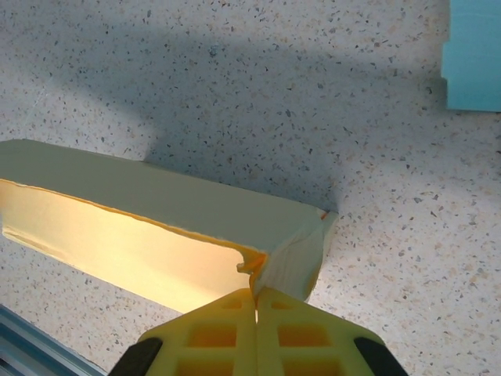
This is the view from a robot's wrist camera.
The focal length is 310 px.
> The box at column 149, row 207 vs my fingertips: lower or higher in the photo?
higher
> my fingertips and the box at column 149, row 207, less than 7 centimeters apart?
yes
